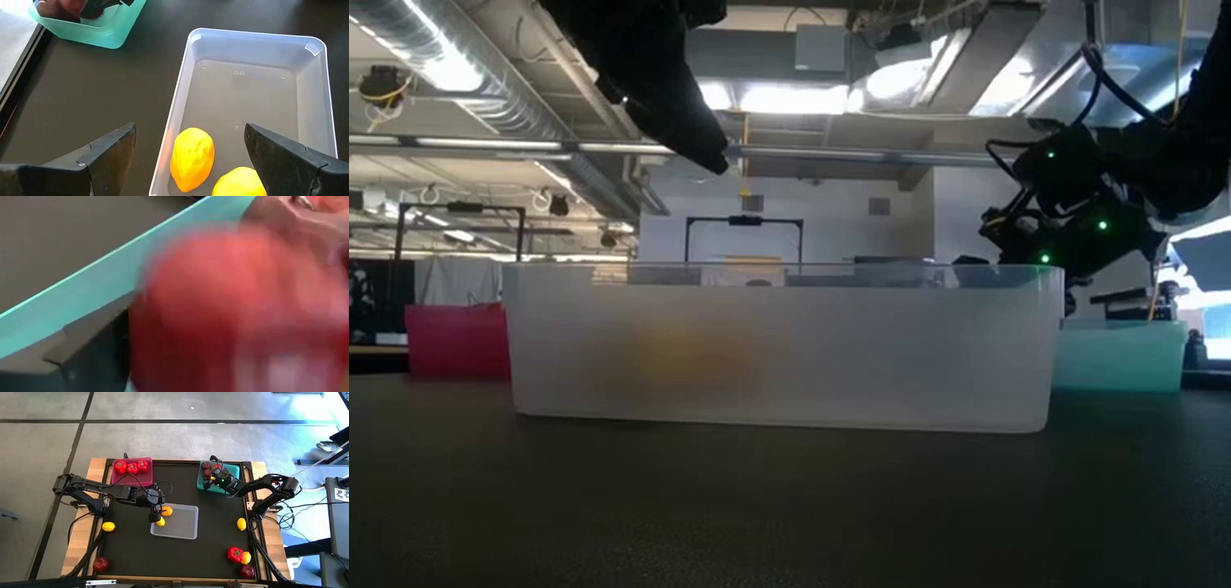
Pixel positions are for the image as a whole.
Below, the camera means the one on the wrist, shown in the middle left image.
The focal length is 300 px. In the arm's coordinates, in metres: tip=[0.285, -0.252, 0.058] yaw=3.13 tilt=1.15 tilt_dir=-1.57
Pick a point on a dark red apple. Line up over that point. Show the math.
Dark red apple: pixel (245, 322)
Where the gripper would land: (236, 304)
Gap right in the image ≈ -0.001 m
Gap up in the image ≈ -0.026 m
Image right, in the arm's axes = (cos(yaw), sin(yaw)) = (cos(3.13), sin(3.13)) = (-1.000, 0.012)
Image up, in the arm's axes = (-sin(yaw), cos(yaw)) = (-0.012, -1.000)
Move = gap right · image right + gap up · image up = -0.001 · (-1.000, 0.012) + (-0.026) · (-0.012, -1.000) = (0.001, 0.026) m
Target = tip + move = (0.285, -0.252) + (0.001, 0.026) = (0.286, -0.226) m
Distance to move = √(0.001² + 0.026²) = 0.026 m
Lined up already (within 0.02 m)? 0.026 ≥ 0.02, so no
